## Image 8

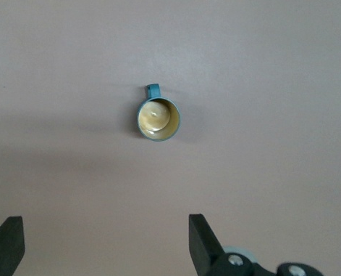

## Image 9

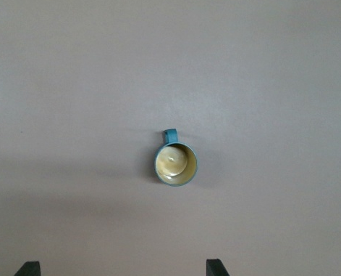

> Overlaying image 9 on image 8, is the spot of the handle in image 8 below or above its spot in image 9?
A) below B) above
B
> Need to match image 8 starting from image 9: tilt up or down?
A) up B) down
B
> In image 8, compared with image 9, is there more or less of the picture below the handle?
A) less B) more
B
